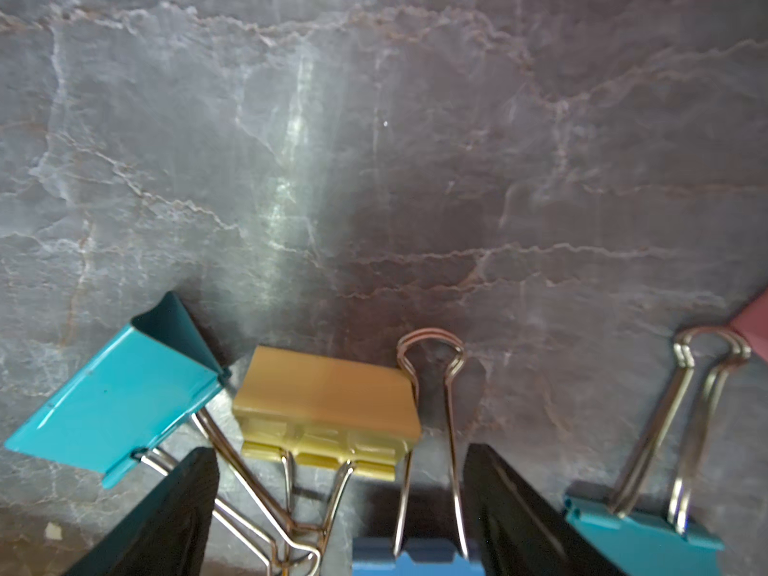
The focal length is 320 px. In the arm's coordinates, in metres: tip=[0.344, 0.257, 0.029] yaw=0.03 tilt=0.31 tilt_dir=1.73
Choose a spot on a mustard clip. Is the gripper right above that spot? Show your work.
Mustard clip: pixel (324, 393)
Spot straight below the gripper: (338, 459)
Error right in the image ≈ -0.004 m
Error up in the image ≈ 0.020 m
Image right, in the arm's axes = (cos(yaw), sin(yaw)) = (cos(0.03), sin(0.03)) = (1.000, 0.030)
Image up, in the arm's axes = (-sin(yaw), cos(yaw)) = (-0.030, 1.000)
Move = error right * image right + error up * image up = -0.004 * (1.000, 0.030) + 0.020 * (-0.030, 1.000) = (-0.005, 0.020) m
Target = tip + move = (0.344, 0.257) + (-0.005, 0.020) = (0.339, 0.277) m
Distance to move = sqrt((-0.005)^2 + 0.020^2) = 0.021 m
Lined up (within 0.02 m)? 0.021 >= 0.02, so no
